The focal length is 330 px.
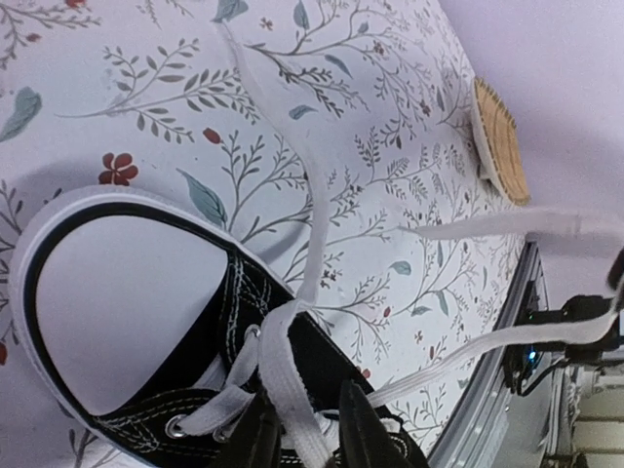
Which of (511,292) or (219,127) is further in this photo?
(511,292)

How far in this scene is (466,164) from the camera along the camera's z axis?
0.340m

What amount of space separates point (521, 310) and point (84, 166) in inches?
20.25

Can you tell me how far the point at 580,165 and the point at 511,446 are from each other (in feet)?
1.547

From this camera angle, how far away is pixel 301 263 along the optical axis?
0.170m

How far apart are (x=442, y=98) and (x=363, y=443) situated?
35.7cm

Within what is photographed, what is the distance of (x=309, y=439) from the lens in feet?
0.247

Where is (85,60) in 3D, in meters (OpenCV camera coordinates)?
(-0.097, -0.073, 0.109)

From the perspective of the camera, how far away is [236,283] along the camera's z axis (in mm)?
108

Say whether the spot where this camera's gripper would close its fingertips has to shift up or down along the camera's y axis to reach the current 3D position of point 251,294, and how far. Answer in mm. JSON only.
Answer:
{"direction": "up", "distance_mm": 29}

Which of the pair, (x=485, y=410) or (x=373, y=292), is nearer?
(x=373, y=292)

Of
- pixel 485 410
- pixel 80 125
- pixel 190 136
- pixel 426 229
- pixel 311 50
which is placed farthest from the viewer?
pixel 485 410

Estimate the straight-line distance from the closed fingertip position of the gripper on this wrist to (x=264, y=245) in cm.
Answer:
8.0

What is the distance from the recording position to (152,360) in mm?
80

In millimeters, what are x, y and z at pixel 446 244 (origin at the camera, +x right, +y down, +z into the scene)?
(120, 13, 276)

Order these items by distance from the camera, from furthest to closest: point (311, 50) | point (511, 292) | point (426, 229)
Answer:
point (511, 292) → point (426, 229) → point (311, 50)

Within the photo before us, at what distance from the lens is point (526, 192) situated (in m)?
0.421

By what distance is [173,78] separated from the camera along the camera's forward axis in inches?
5.38

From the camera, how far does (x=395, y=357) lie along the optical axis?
20.8 centimetres

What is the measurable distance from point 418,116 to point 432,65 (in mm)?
108

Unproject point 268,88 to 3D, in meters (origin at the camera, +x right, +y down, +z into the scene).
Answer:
(-0.023, -0.079, 0.173)

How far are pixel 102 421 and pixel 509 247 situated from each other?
482 mm

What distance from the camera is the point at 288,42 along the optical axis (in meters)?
0.189

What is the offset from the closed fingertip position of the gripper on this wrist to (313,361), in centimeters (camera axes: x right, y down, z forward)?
(0.1, 0.3, 3.8)

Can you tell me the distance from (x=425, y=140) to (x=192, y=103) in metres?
0.213

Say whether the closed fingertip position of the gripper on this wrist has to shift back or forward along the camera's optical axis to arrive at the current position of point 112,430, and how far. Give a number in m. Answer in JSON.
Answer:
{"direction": "back", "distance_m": 0.021}

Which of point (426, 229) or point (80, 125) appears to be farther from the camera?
point (426, 229)
